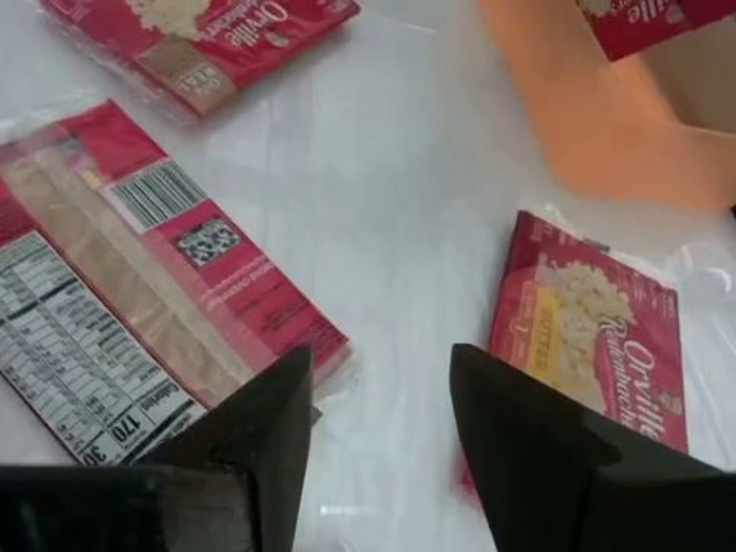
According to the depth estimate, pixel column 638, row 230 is 34 cm from the camera.
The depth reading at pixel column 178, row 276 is 18 cm.
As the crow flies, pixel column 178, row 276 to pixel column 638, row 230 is 30 cm.
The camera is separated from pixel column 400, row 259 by 25 cm.
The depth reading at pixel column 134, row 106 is 23 cm.
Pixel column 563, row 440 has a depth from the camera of 7 cm.
